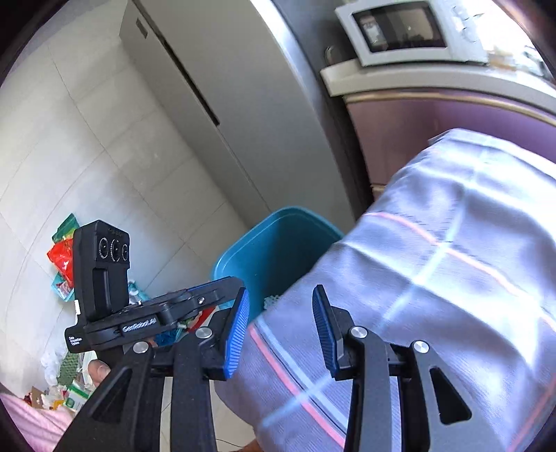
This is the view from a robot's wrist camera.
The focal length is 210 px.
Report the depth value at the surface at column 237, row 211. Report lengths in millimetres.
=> Estimated at 1456 mm.
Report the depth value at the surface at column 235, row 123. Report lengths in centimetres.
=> Maybe 71.5 cm.
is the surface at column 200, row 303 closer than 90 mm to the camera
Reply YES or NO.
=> NO
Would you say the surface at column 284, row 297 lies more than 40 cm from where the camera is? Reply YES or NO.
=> NO
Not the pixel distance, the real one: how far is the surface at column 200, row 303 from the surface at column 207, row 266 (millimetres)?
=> The distance is about 1370 mm.
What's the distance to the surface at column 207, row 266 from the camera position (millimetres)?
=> Looks like 1422 mm.
